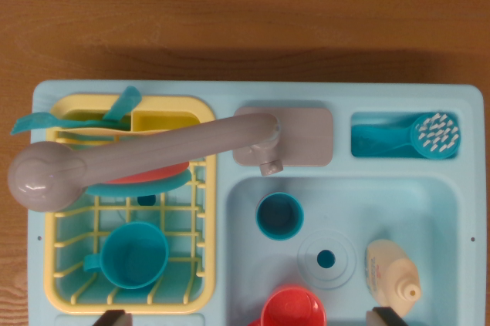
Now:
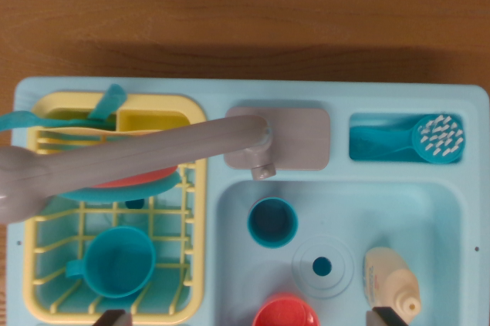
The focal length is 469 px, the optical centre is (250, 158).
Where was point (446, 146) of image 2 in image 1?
[442, 142]
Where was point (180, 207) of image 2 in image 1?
[190, 204]
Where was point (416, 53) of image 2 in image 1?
[413, 54]
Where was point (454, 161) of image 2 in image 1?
[451, 156]
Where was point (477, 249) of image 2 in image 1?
[473, 239]
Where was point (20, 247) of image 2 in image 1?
[40, 242]
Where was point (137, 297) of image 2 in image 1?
[152, 289]
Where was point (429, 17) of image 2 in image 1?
[425, 20]
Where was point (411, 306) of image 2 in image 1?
[412, 292]
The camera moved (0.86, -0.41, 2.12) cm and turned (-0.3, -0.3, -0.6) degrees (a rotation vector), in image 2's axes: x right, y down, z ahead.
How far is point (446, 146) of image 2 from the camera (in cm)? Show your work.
In image 1: (442, 142)
Lens distortion: small
Corrected for the turn = (442, 142) rotated by (0.3, 0.3, 0.6) degrees = (445, 142)
Disparity in y = 142 - 146 = -4 px, too small to triangulate
Depth: about 37.7 cm
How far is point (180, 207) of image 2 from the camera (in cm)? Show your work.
In image 1: (190, 204)
Lens distortion: small
Corrected for the turn = (190, 204) rotated by (0.3, 0.3, 0.6) degrees = (192, 201)
Disparity in x = 192 - 180 = 12 px
Pixels from centre = 192 - 250 = -58 px
Depth = (focal length * move right - pixels from centre * move ahead) / disparity = (469 * 0.86 - (-58) * 2.12) / 12 = (403.34 - (-122.96)) / 12 = 526.3 / 12 = 43.9 cm
